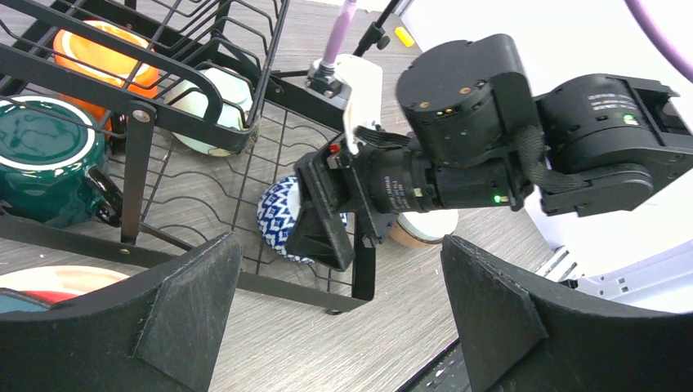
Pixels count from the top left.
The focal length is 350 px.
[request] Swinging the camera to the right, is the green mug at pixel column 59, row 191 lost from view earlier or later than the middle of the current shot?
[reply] Earlier
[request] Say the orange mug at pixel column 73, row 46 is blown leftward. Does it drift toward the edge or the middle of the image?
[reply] The edge
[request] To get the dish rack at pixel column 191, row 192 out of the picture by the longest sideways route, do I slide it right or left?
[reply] Right
